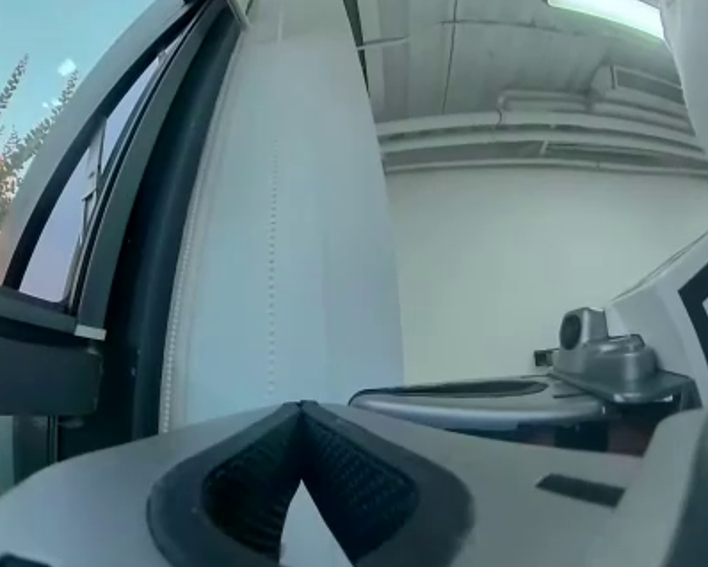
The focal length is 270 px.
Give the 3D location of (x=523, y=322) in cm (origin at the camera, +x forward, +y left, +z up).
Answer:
(166.0, -110.0, -25.0)

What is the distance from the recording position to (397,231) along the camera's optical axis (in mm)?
1915

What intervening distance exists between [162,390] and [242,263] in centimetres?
15.5

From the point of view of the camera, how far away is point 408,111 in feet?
6.053

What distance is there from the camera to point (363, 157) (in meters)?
0.269

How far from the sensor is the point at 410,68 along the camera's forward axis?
1.506 metres

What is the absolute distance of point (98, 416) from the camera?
168mm

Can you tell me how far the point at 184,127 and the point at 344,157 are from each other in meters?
0.221

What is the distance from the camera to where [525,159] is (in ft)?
6.109

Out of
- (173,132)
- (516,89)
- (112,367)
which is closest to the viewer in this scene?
(112,367)

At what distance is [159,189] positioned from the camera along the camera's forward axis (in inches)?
9.54

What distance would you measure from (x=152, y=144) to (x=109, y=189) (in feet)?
0.284

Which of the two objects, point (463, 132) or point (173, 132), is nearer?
point (173, 132)

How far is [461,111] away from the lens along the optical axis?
6.042ft

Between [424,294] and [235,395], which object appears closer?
[235,395]

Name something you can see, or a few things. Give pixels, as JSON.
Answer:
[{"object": "faint strand", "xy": [273, 271]}]

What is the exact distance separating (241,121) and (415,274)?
63.47 inches

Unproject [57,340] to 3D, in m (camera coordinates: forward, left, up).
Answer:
(0.137, 0.242, -0.052)
